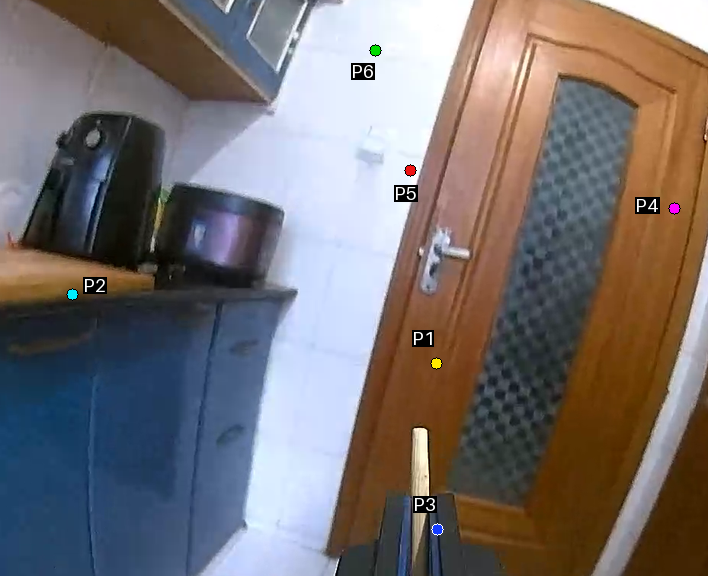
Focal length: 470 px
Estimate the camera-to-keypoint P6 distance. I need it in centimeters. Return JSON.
{"estimate_cm": 132.5}
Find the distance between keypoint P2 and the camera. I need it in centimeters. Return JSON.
{"estimate_cm": 50.8}
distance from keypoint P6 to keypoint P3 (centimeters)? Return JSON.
{"estimate_cm": 146.2}
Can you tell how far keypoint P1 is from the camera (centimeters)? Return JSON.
{"estimate_cm": 126.2}
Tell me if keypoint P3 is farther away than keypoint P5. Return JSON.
{"estimate": false}
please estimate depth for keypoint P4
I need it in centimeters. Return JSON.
{"estimate_cm": 114.8}
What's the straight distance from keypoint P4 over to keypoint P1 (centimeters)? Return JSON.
{"estimate_cm": 85.4}
